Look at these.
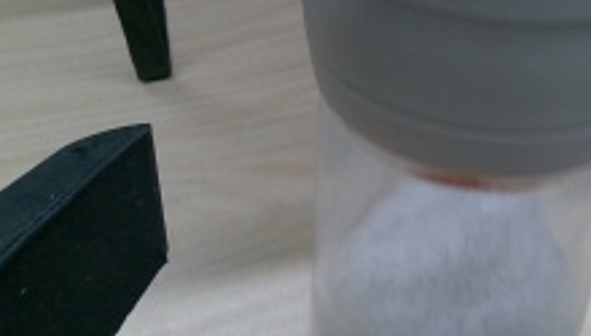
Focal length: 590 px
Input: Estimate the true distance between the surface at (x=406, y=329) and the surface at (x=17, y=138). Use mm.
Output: 166
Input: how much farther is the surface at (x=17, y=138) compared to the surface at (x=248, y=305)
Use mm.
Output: 57
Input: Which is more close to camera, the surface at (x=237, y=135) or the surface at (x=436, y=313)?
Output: surface at (x=436, y=313)
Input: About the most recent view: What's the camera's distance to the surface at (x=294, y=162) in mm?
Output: 196
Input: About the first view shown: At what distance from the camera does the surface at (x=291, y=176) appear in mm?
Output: 192
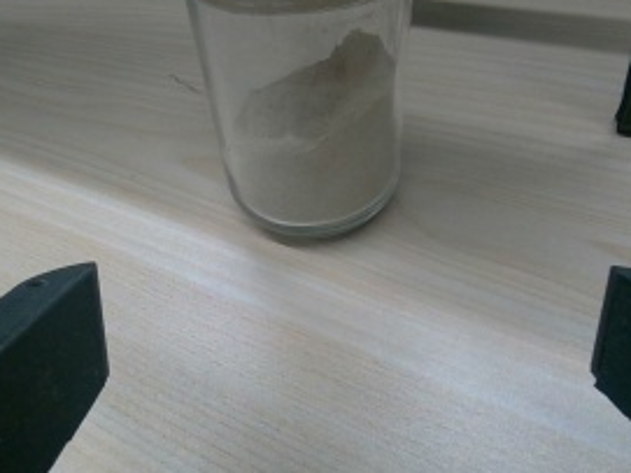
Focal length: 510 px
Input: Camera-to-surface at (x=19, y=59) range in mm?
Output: 299
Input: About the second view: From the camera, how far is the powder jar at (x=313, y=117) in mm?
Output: 148
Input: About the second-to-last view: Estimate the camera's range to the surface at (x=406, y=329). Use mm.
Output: 100
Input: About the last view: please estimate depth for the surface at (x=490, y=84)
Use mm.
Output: 246
